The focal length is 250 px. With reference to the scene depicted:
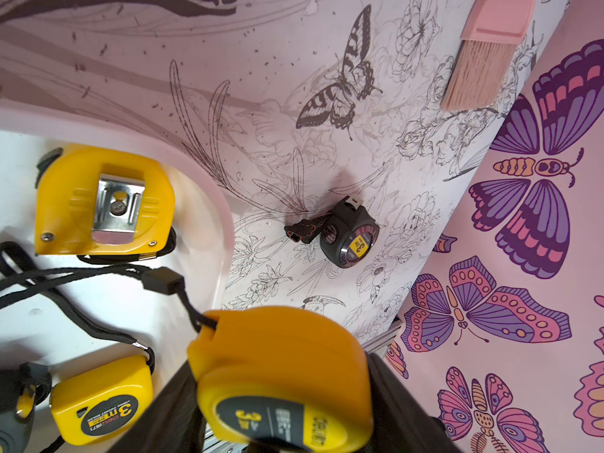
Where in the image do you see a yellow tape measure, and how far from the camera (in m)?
(280, 376), 0.064 m

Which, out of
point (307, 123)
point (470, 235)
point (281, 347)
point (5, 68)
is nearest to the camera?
point (281, 347)

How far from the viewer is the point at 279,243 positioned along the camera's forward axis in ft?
0.790

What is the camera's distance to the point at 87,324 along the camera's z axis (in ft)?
0.518

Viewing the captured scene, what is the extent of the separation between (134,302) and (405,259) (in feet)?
1.314

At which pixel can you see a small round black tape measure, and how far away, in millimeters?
(351, 239), 240 millimeters

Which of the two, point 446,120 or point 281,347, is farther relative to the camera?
point 446,120

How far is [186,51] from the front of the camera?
12.8 cm

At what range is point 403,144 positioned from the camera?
11.03 inches

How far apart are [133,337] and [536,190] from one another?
0.571 m

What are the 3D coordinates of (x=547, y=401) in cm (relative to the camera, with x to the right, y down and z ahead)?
(41.5, 27.8, 46.3)

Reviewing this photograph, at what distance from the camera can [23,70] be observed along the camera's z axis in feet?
0.321

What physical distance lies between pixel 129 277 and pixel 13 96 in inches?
3.87

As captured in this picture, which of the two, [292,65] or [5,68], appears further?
[292,65]

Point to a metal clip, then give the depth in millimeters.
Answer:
(104, 200), 113 millimeters

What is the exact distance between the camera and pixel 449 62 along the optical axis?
0.839 ft

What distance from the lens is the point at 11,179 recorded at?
11.0 cm

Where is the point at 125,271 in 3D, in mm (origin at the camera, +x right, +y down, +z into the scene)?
(-108, 26, 149)

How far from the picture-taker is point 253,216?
20.6cm

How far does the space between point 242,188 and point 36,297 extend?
0.136 meters
